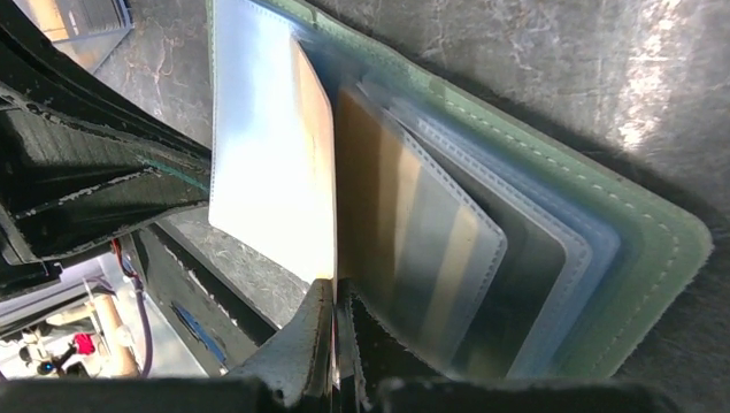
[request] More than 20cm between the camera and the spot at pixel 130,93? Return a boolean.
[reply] True
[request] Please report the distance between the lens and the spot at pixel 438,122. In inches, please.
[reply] Roughly 4.4in from the viewpoint.
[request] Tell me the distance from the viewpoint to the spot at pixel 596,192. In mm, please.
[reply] Somewhere near 89mm.
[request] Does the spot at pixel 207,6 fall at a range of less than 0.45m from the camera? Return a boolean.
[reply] True
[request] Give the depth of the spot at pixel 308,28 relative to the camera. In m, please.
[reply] About 0.137m.
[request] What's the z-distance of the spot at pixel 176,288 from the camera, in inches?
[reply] It's about 15.6in away.
